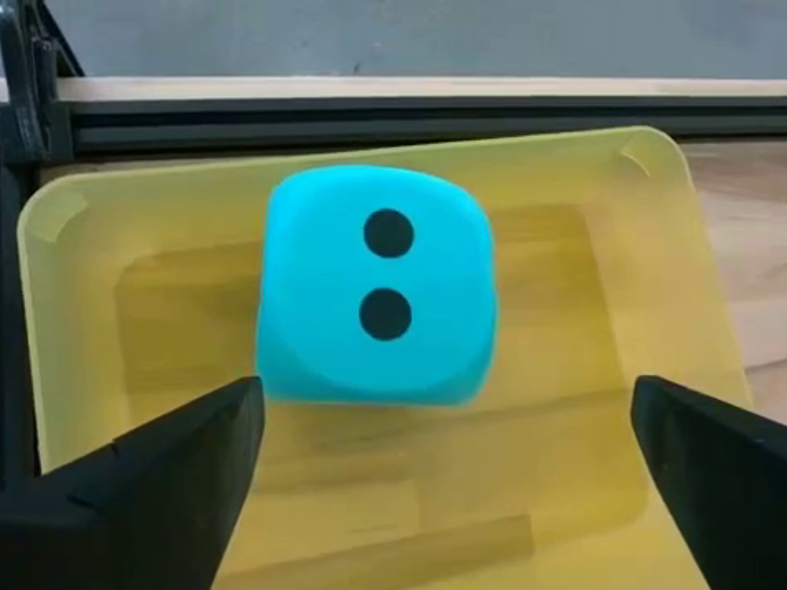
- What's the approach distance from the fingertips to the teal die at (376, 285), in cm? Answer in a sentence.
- Projected onto the approach axis, the distance from the fingertips to the teal die at (376, 285) comes to 6.7 cm.
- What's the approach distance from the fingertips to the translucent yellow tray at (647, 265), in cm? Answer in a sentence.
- Projected onto the approach axis, the distance from the fingertips to the translucent yellow tray at (647, 265) comes to 16.0 cm.
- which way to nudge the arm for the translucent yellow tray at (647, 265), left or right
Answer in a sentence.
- With the gripper as reference, the translucent yellow tray at (647, 265) sits to the right.
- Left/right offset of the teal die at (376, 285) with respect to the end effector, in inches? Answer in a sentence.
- Seen from the wrist camera, the teal die at (376, 285) is offset from the fingertips by 0.7 in to the left.
